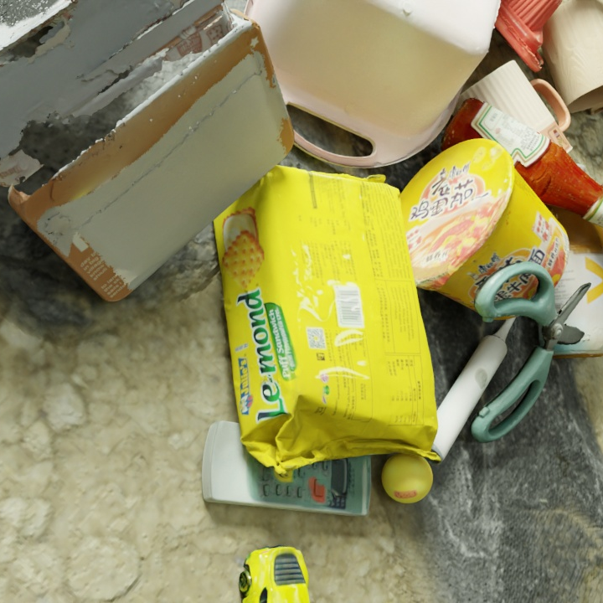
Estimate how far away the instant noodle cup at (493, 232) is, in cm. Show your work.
Edges: (429, 162), (473, 308)
Physical size ≈ 13.3 cm
Size in pixels = √((473 - 429)² + (308 - 162)²) = 152 px
Focal length ≈ 770 px
Distance from the camera = focal length × physical size / size in pixels = 770 × 13.3 / 152 = 67.4 cm
